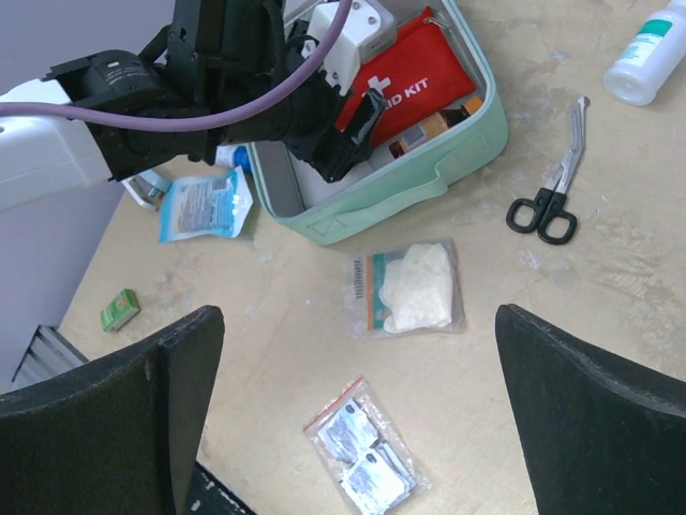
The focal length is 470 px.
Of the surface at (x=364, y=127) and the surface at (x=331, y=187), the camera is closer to the surface at (x=364, y=127).
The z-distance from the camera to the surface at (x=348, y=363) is 485 mm.
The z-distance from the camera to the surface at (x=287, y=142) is 459 mm.
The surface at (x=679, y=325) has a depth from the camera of 354 mm.
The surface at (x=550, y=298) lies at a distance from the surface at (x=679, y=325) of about 98 mm.
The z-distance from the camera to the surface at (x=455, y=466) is 409 mm.
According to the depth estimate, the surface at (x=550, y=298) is 405 mm from the camera.
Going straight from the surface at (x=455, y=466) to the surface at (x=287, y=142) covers 340 mm.
